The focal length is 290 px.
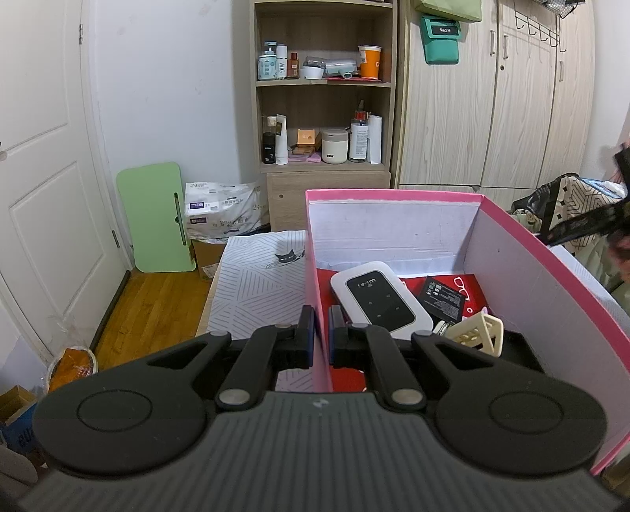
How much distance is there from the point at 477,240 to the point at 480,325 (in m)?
0.152

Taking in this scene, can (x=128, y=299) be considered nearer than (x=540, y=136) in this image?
No

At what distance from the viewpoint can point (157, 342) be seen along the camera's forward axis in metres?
1.036

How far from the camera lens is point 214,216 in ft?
3.648

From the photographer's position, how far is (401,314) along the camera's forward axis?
0.222 metres

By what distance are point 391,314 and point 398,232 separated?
10.6 cm

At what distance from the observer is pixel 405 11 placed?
2.272ft

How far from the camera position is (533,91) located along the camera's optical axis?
2.747 ft

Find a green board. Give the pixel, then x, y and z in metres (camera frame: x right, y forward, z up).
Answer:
(158, 217), at (-0.785, 1.274, 0.133)

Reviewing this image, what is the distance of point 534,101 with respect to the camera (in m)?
0.861

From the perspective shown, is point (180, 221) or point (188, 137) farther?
point (180, 221)

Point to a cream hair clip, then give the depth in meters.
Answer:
[478,335], 0.183 meters

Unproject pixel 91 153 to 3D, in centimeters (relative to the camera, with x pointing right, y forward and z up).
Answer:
(-106.1, 101.4, 42.6)

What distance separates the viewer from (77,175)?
92.7cm

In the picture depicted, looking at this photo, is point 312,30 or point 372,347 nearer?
point 372,347

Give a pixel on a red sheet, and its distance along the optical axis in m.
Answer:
[478,290], 0.293 m

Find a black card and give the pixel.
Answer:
(445,299)

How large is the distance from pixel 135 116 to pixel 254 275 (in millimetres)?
1233

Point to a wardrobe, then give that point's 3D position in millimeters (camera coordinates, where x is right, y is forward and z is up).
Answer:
(492, 99), at (638, 858, 539)

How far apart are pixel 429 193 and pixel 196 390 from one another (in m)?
0.278

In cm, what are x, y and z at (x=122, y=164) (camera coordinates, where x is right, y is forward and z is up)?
(-96.3, 116.2, 39.2)

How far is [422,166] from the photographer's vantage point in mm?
982

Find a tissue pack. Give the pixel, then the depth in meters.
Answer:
[225,209], 1.110 meters
